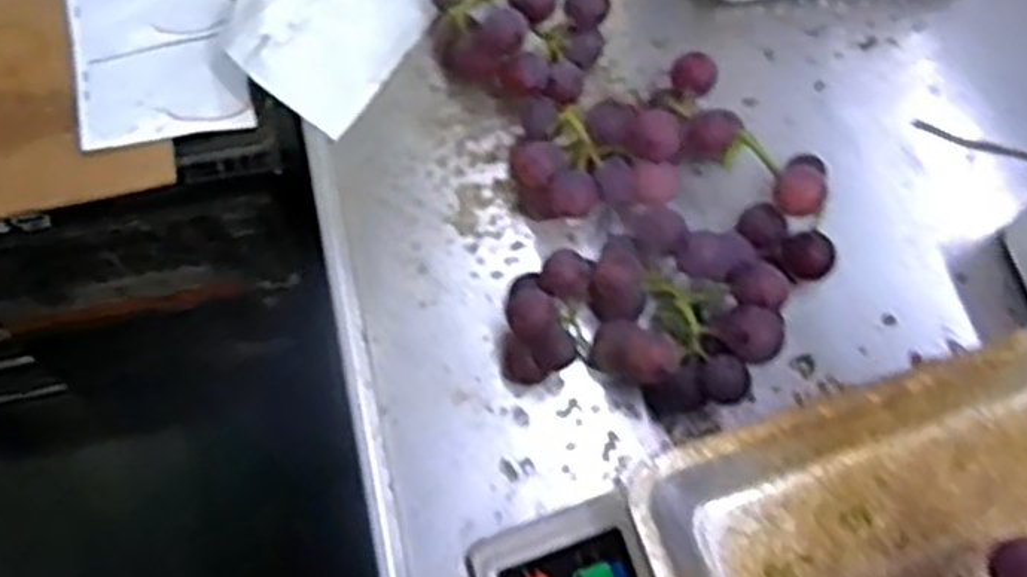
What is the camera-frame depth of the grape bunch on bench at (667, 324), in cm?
54.3
